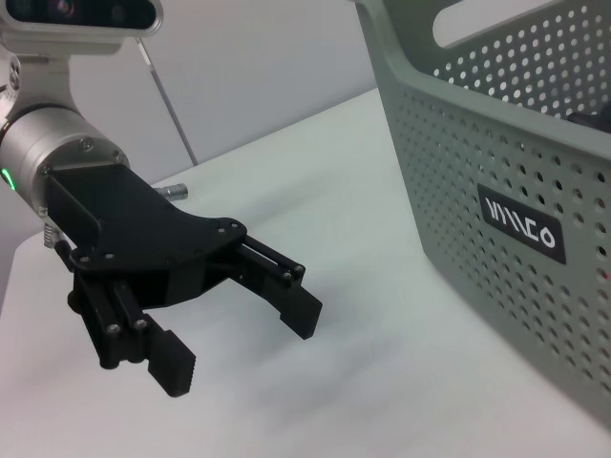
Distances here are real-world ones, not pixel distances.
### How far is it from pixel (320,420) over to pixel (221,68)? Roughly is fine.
I'd say 19 inches.

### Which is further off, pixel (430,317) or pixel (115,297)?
I'd go with pixel (430,317).

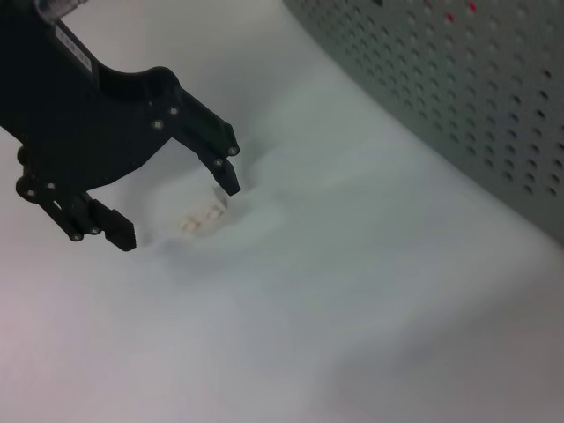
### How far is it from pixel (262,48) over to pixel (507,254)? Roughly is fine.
I'd say 8 inches.

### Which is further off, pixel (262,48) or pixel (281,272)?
I'd go with pixel (262,48).

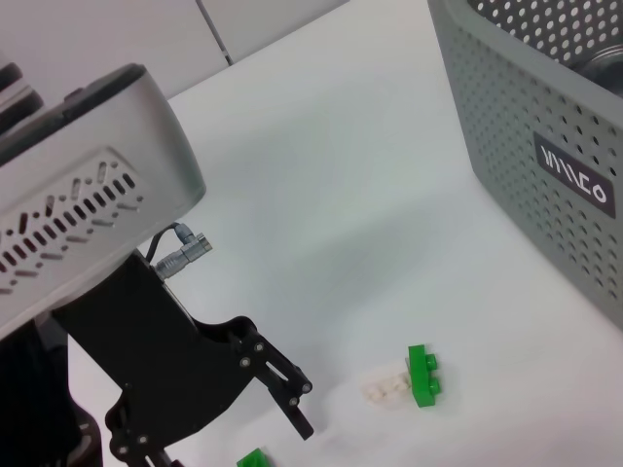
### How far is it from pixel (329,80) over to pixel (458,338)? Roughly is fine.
I'd say 14 inches.

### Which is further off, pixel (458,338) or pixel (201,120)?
I'd go with pixel (201,120).

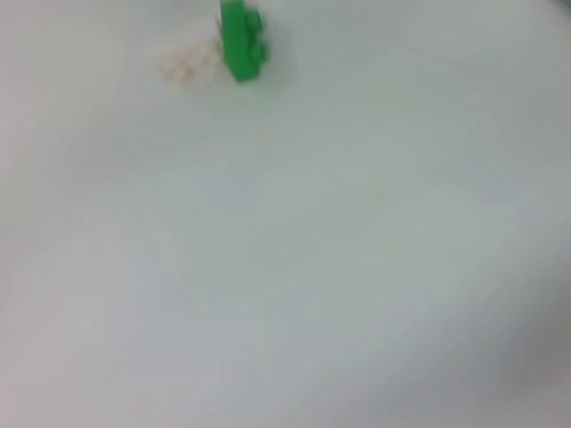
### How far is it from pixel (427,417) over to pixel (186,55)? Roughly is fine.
I'd say 7 inches.

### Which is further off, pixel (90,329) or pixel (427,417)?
I'd go with pixel (90,329).

